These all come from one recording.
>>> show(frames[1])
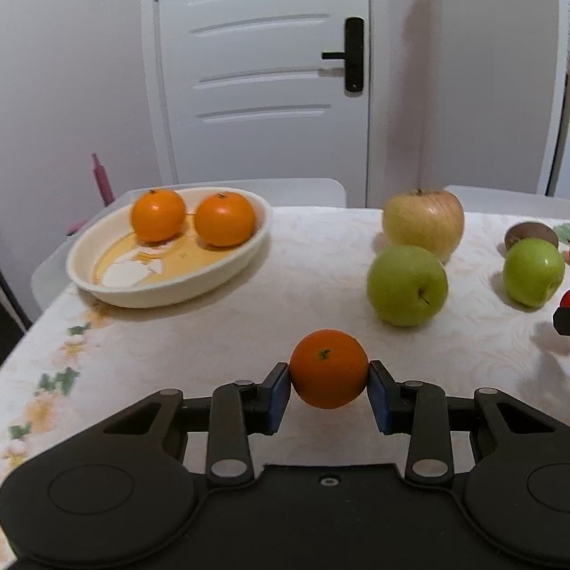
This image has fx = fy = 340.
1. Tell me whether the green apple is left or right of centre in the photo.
right
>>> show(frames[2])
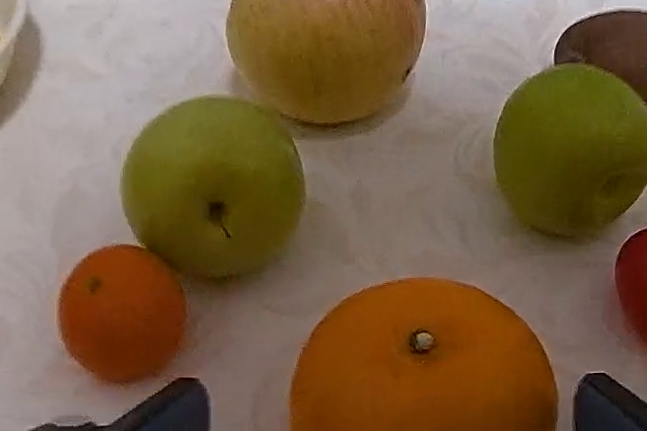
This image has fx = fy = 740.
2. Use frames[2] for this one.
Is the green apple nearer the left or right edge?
left
